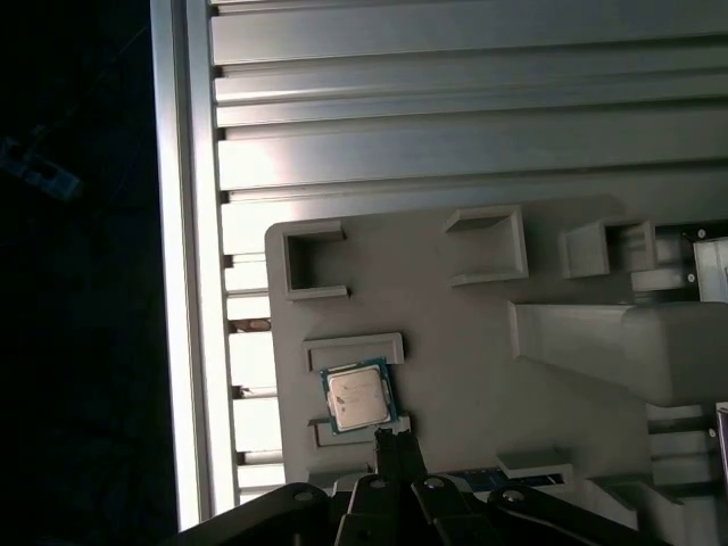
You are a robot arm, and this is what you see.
How much further from the camera does the spot at (x=57, y=288) appear to be than the spot at (x=648, y=276)? In centimeters, please. approximately 83.3 centimetres
Which is further into the scene, the spot at (x=523, y=471) or the spot at (x=660, y=87)? the spot at (x=660, y=87)
Please estimate how far the spot at (x=106, y=185) lies from the spot at (x=57, y=288). In centimeters, please. approximately 28.2 centimetres
What's the distance from my viewpoint to the spot at (x=106, y=185)? In centimeters, please. approximately 111.8 centimetres
What distance is the spot at (x=73, y=490) from the camera at? In centimeters, please. approximately 110.3 centimetres
How far away does the spot at (x=287, y=346) sit from the point where this was shot? In centimeters, please. approximately 26.6 centimetres
So how far is the spot at (x=287, y=346) from the spot at (x=648, y=276)? In centimeters, please. approximately 22.6 centimetres
